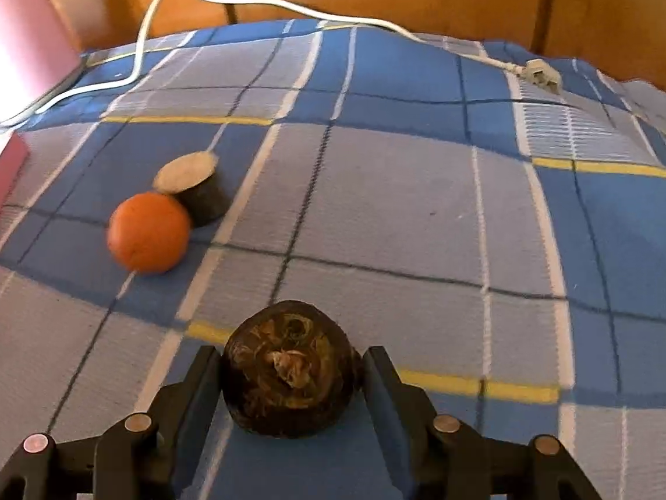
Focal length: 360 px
> width of the dark round fruit at (x=290, y=368)? A rough figure will do.
Roughly 5 cm
> how far away is the dark round fruit at (x=290, y=368) from the camera in this shot
A rough figure will do.
Roughly 11 cm
> Can you tell how far the pink kettle is from the camera? A rough figure will do.
Roughly 29 cm
